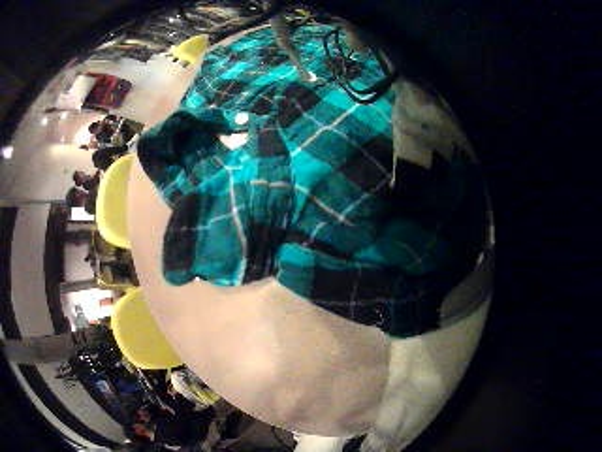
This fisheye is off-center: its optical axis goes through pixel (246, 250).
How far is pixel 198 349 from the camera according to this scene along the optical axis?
0.152m

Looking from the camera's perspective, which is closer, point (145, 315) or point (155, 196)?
point (155, 196)

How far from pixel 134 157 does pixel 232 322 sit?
478mm

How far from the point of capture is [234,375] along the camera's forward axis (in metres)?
0.124

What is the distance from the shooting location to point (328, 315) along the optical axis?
7.8 centimetres

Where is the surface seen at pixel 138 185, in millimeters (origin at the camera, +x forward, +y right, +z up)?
(239, -229, 140)

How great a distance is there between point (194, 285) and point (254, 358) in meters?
0.094

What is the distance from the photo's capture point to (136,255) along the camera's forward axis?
0.246 meters

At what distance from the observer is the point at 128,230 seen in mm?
275

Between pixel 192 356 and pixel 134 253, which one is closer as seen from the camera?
pixel 192 356

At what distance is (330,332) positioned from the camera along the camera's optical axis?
0.251 ft

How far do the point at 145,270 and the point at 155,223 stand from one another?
3.68 inches

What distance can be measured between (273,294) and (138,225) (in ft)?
0.920

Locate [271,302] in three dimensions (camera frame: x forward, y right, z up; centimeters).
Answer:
(9.8, 2.0, -3.8)

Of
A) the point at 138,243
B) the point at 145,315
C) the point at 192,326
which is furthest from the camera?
the point at 145,315

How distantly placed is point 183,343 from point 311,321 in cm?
18.3

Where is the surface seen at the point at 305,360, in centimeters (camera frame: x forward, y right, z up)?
(8.5, 4.6, -8.4)

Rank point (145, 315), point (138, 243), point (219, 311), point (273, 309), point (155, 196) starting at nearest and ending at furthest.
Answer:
point (273, 309)
point (219, 311)
point (155, 196)
point (138, 243)
point (145, 315)

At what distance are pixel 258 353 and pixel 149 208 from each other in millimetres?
252

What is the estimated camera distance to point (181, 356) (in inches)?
7.14

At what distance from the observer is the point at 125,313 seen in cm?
51.2

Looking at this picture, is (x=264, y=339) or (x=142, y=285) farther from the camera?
(x=142, y=285)

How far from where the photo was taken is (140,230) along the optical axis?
228 mm
